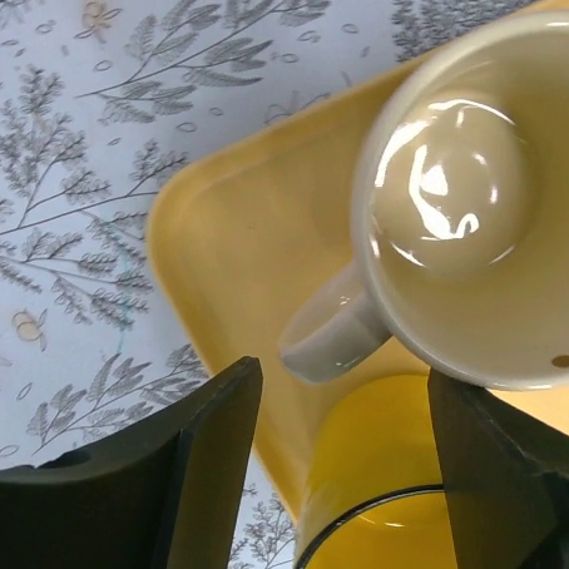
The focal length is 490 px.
Interpolating halfway from the cream cup seen at (540, 188) toward the yellow cup seen at (384, 499), is the new point to the left or right of where you started?
1. right 2. left
-> 2
If the arm was aimed at the yellow cup seen at (384, 499) but stopped at the cream cup seen at (540, 188), on which side of its target did it miss, left or right?
1. right 2. left
-> 1
